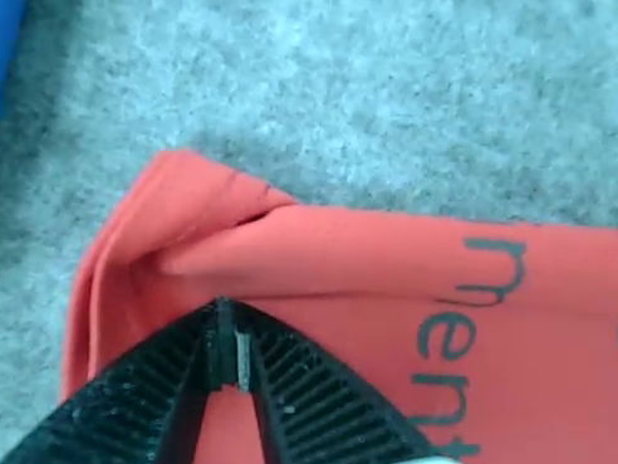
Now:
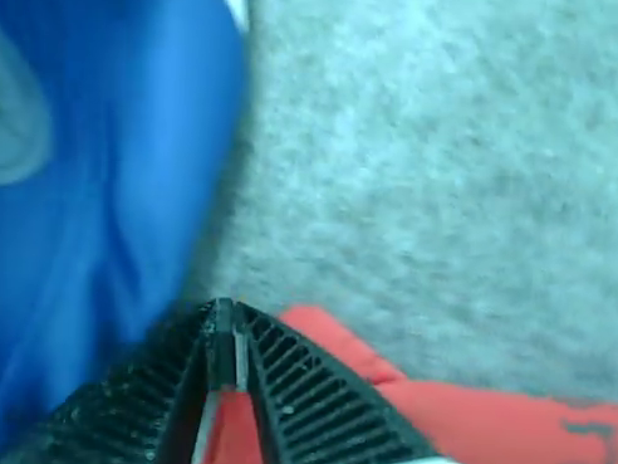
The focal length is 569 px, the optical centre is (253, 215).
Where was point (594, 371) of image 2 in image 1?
[524, 189]
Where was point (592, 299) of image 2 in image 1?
[523, 102]
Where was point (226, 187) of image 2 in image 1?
out of view
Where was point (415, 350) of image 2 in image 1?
[313, 169]
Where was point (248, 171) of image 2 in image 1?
out of view
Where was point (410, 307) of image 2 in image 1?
[306, 118]
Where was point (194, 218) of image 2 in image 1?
out of view
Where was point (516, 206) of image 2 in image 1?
out of view
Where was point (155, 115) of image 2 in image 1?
out of view
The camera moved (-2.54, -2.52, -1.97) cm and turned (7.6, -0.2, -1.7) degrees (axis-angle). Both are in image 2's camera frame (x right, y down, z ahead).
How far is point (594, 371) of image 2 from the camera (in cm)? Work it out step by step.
Same point in image 1: (524, 189)
Lens distortion: small
Without the rotation = (524, 189) rotated by (-7.6, 0.2, 1.7) degrees = (527, 273)
Parallax in y = 273 - 371 = -98 px
Pixels from centre = 273 - 215 = 58 px
Depth = (focal length × move down - pixels from centre × move ahead) / parallax = (569 × (-2.52) - 58 × (-1.97)) / (-98) = (-1433.88 - (-114.26)) / (-98) = -1319.62 / (-98) = 13.5 cm
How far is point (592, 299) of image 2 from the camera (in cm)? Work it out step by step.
Same point in image 1: (523, 102)
Lens distortion: small
Without the rotation = (523, 102) rotated by (-7.6, 0.2, 1.7) degrees = (523, 187)
Parallax in y = 187 - 299 = -112 px
Pixels from centre = 187 - 215 = -28 px
Depth = (focal length × move down - pixels from centre × move ahead) / parallax = (569 × (-2.52) - (-28) × (-1.97)) / (-112) = (-1433.88 - 55.16) / (-112) = -1489.04 / (-112) = 13.3 cm
